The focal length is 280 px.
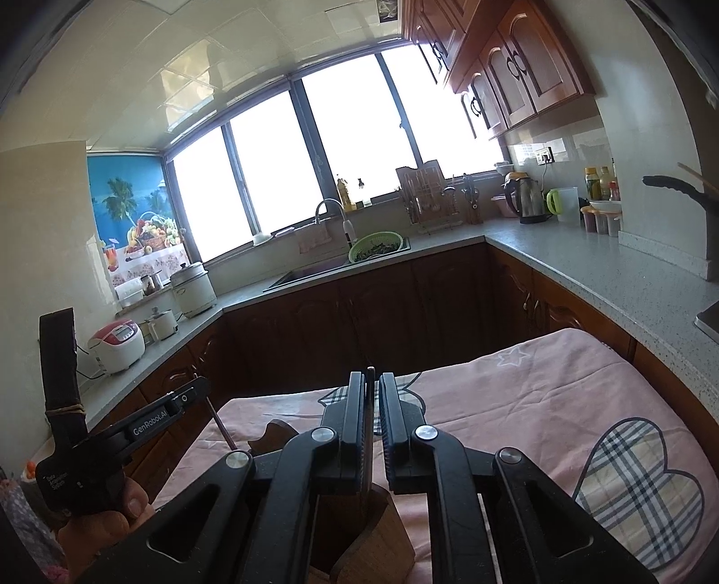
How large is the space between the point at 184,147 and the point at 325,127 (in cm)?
123.3

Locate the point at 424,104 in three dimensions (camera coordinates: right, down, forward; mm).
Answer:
(430, -1476, 1569)

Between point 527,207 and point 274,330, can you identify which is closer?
point 527,207

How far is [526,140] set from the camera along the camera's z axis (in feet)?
4.34

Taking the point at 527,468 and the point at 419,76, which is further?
the point at 419,76

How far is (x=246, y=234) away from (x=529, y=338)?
2015 millimetres

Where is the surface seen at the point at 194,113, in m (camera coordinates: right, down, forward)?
(-1.313, -1.504, 1.431)

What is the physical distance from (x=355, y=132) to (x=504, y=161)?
111.2cm

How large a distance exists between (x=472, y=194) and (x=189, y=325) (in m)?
1.77

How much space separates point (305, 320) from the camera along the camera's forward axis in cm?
140.8

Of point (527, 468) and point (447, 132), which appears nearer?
point (527, 468)

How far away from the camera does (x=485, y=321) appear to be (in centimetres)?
131.2

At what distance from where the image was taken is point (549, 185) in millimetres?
1262

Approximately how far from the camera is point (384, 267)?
127.5 cm

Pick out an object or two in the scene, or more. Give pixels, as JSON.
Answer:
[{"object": "holder", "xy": [373, 557]}, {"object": "dark stick", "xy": [370, 404]}]

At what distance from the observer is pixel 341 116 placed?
5.388 feet

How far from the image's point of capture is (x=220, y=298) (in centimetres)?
175.7

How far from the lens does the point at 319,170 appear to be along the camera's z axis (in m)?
1.78
